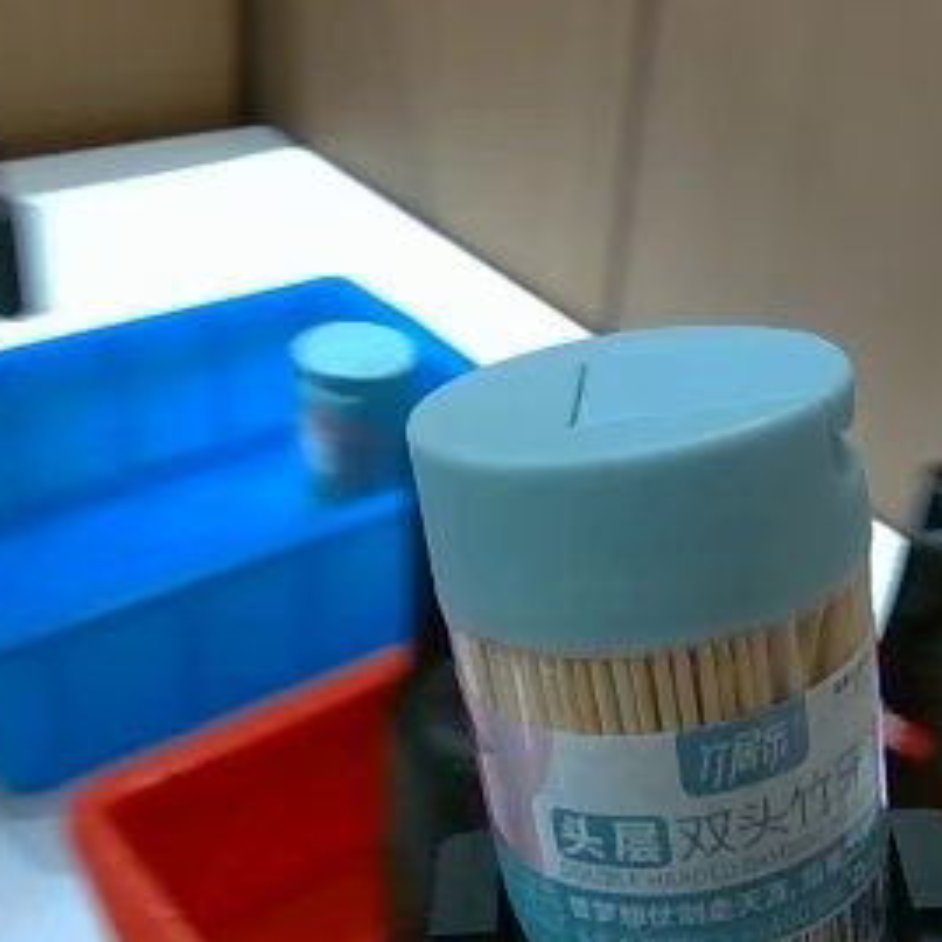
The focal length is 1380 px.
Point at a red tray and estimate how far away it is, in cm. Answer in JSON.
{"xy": [229, 845], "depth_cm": 40.3}
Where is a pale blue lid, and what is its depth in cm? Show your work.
Pixel: (632, 492)
Opposite edges: (425, 520), (858, 458)
Size in pixels = sqrt((858 - 425)**2 + (520 - 458)**2) = 437 px
True size ~ 4.2 cm
Distance = focal length * true size / size in pixels = 1380 * 4.2 / 437 = 13.3 cm
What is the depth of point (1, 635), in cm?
41.5
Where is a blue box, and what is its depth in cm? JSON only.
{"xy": [103, 562], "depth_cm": 55.9}
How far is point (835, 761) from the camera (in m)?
0.14
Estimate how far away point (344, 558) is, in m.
0.50
